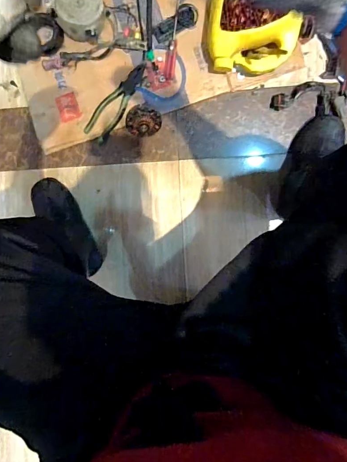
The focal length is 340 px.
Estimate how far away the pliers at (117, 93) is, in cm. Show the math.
Edges: (137, 65), (89, 132)
Physical size parallel to the image plane ≈ 18.8 cm
Size in pixels = sqrt((137 - 89)^2 + (132 - 65)^2) = 82 px
Distance from the camera = focal length * physical size / size in pixels = 340 * 18.8 / 82 = 78.0 cm
